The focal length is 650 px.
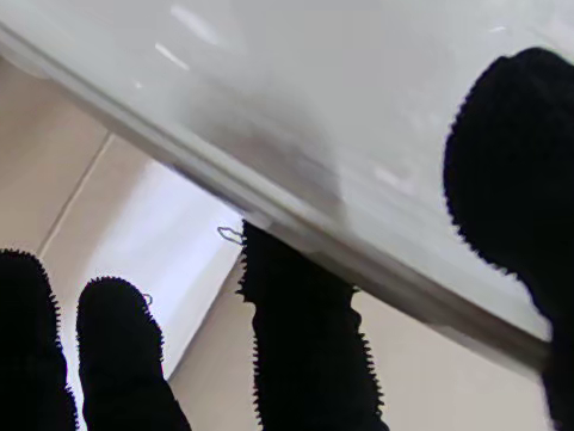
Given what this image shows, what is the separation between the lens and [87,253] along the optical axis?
0.291m

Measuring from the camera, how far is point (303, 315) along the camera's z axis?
0.110 m

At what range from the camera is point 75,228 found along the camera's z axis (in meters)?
0.293

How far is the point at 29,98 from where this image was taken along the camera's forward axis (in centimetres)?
31.6

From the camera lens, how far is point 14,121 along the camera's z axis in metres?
0.312

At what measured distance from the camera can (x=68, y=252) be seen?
0.949ft

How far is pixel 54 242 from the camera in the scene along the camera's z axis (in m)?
0.289

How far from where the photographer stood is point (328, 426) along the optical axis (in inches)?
4.02

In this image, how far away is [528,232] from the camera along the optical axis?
0.072 metres
